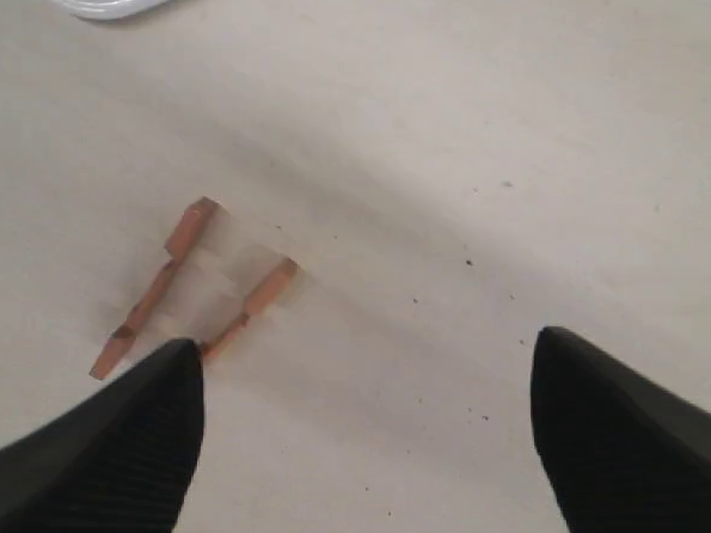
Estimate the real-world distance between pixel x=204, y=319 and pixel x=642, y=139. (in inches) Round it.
7 inches

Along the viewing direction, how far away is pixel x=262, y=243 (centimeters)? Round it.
23 centimeters

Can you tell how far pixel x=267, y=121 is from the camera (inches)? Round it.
9 inches

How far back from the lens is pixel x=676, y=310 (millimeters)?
252 millimeters

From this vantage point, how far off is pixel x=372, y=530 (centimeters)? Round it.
27 centimeters

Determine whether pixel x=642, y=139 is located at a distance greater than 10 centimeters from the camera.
yes

